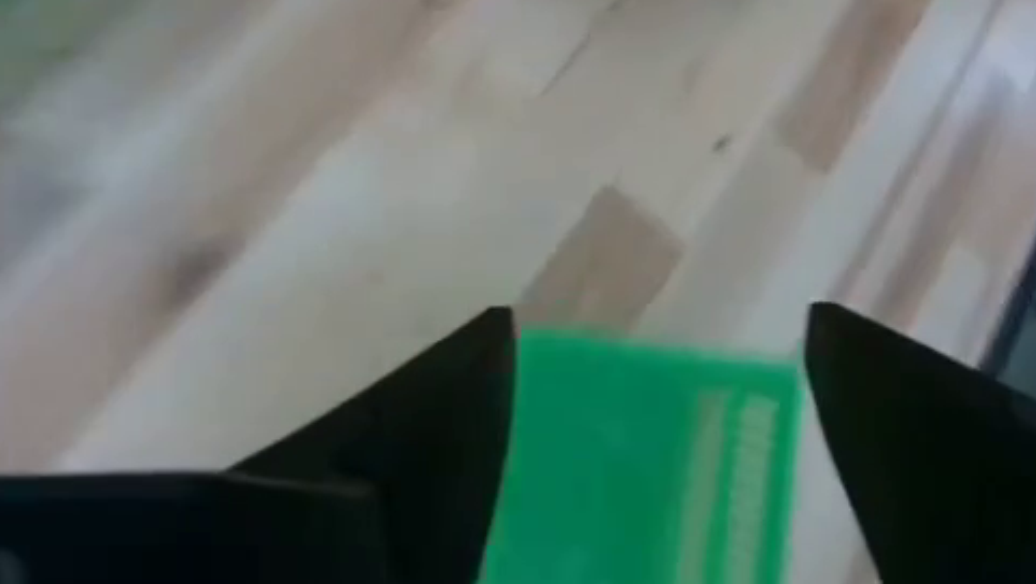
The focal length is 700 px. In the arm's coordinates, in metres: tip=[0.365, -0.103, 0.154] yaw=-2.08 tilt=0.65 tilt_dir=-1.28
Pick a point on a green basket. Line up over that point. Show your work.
Green basket: pixel (645, 492)
Going straight down, the gripper lands at: (416, 309)
Error right in the picture ≈ 0.096 m
Error up in the picture ≈ -0.077 m
Picture right, in the arm's axes = (cos(yaw), sin(yaw)) = (cos(-2.08), sin(-2.08)) = (-0.487, -0.873)
Picture up, in the arm's axes = (-sin(yaw), cos(yaw)) = (0.873, -0.487)
Move = error right × picture right + error up × picture up = 0.096 × (-0.487, -0.873) + (-0.077) × (0.873, -0.487) = (-0.114, -0.046) m
New position = tip + move = (0.365, -0.103) + (-0.114, -0.046) = (0.251, -0.149) m
Length of the move = √((-0.114)² + (-0.046)²) = 0.123 m
Already lined up (within 0.02 m)? 0.123 ≥ 0.02, so no
